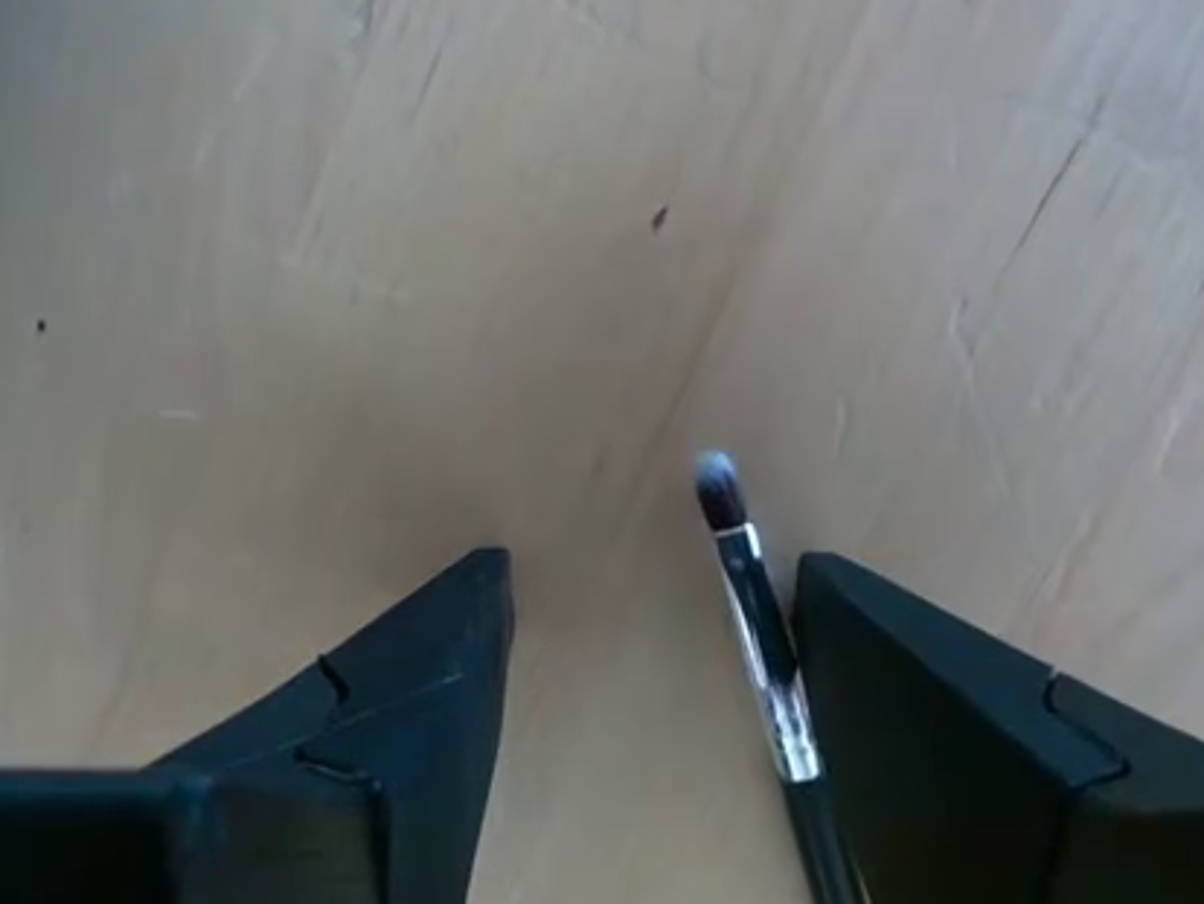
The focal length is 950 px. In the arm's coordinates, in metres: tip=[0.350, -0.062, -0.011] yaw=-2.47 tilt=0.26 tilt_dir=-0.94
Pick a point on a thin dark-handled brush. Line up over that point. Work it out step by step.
Thin dark-handled brush: pixel (754, 617)
Spot straight below the gripper: (651, 589)
Gap right in the image ≈ 0.011 m
Gap up in the image ≈ -0.001 m
Image right, in the arm's axes = (cos(yaw), sin(yaw)) = (cos(-2.47), sin(-2.47)) = (-0.783, -0.622)
Image up, in the arm's axes = (-sin(yaw), cos(yaw)) = (0.622, -0.783)
Move = gap right × image right + gap up × image up = 0.011 × (-0.783, -0.622) + (-0.001) × (0.622, -0.783) = (-0.009, -0.006) m
Goal = tip + move = (0.350, -0.062) + (-0.009, -0.006) = (0.341, -0.068) m
Length of the move = √((-0.009)² + (-0.006)²) = 0.011 m
Lined up before the move (within 0.02 m)? 0.011 < 0.02, so yes
